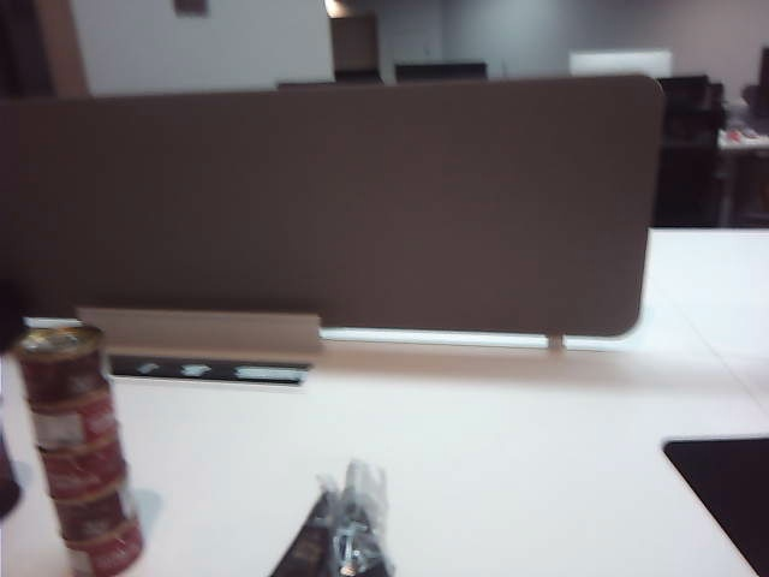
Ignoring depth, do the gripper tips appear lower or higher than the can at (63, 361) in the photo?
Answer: In the photo, the gripper tips appear lower than the can at (63, 361).
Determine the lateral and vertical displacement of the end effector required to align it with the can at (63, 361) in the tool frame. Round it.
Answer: You'd move 21 cm to the left and 15 cm down.
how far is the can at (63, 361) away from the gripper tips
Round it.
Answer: Around 34 cm to the can at (63, 361).
